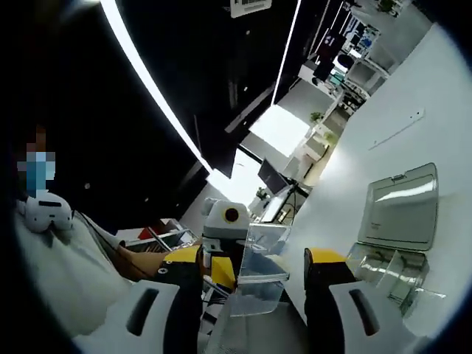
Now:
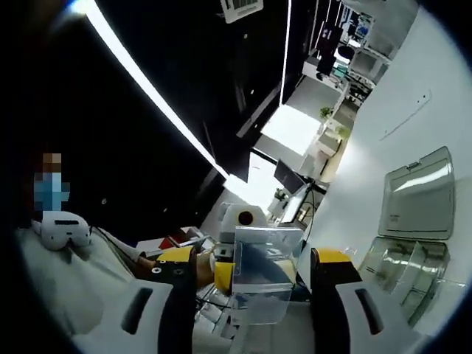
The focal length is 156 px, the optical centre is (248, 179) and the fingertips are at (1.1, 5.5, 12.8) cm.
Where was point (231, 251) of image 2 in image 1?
[220, 246]
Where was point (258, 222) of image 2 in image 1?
[243, 219]
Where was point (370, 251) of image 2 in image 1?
[348, 257]
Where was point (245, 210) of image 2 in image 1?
[231, 207]
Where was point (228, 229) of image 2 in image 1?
[216, 225]
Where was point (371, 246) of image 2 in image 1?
[349, 252]
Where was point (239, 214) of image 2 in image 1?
[226, 211]
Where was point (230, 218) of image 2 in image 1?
[216, 214]
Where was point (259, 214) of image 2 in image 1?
[244, 211]
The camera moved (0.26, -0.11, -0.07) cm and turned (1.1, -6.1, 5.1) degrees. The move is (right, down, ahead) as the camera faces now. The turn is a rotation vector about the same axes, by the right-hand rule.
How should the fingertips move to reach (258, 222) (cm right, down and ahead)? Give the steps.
Match in image 1: (243, 219)
Lens distortion: small
Corrected for the turn = (243, 219) rotated by (-1.1, 6.1, -5.1) degrees = (263, 222)
Parallax in x = 263 − 258 = 5 px, too small to triangulate
Depth by eye ≈ 23.3 cm
Right of the camera ≈ 1.5 cm
Down from the camera ≈ 6.6 cm
From the fingertips = (right, down, depth) − fingertips = (1.5, 6.6, 23.3) − (1.1, 5.5, 12.8) = (0.4, 1.1, 10.5) cm
Would the fingertips close on that exact spot? no
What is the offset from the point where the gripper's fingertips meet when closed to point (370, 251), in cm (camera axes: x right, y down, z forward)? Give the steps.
Match in image 1: (348, 257)
Lens distortion: too large to triangulate
Depth by eye ≈ 19.0 cm
Right of the camera ≈ 21.5 cm
Down from the camera ≈ 12.7 cm
From the fingertips = (right, down, depth) − fingertips = (21.5, 12.7, 19.0) − (1.1, 5.5, 12.8) = (20.4, 7.2, 6.2) cm
Would the fingertips close on that exact spot? no
